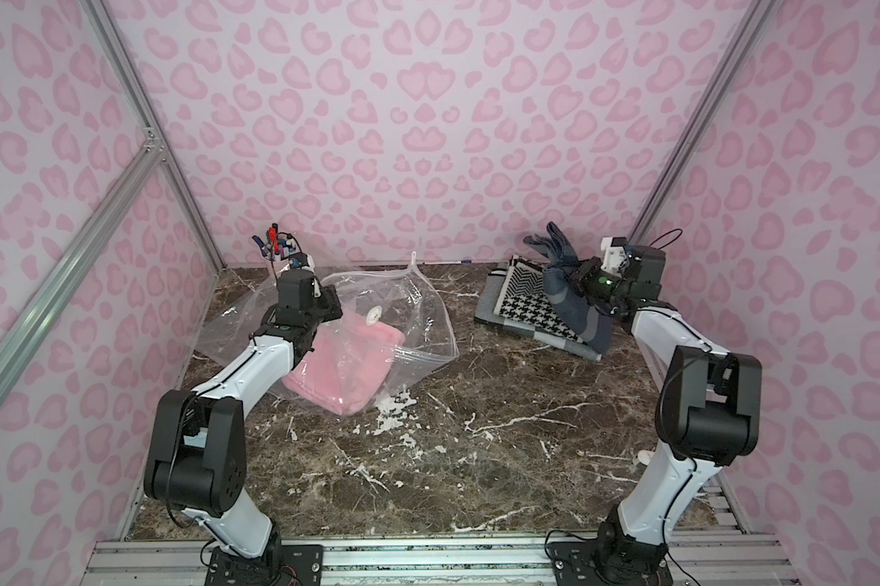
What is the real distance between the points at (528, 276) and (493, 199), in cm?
22.1
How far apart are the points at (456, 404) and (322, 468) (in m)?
0.320
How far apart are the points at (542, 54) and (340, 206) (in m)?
0.578
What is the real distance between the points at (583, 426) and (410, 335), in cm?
43.2
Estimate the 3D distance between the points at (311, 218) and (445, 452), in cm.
69.1
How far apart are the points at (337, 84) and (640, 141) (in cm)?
70.7
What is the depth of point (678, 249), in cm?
104.5
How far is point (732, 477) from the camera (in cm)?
88.7
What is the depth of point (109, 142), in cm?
82.7
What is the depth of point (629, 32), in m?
0.822
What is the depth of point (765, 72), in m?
0.789
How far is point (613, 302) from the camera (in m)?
0.776
